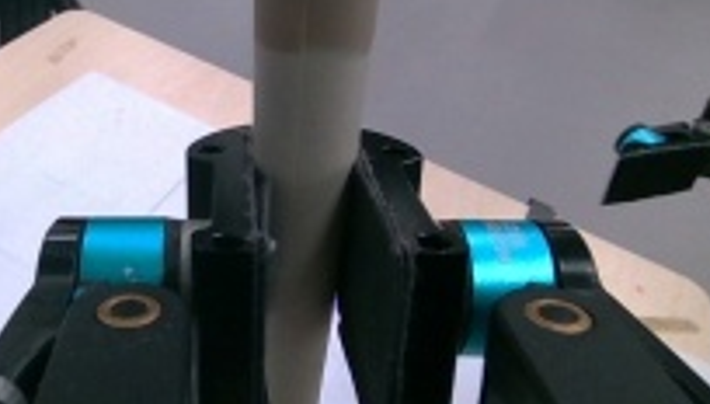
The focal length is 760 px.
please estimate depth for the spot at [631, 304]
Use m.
0.581
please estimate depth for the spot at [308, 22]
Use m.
0.082
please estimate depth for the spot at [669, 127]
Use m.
0.308
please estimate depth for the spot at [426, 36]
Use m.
2.180
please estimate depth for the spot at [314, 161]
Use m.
0.093
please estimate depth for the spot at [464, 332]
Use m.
0.084
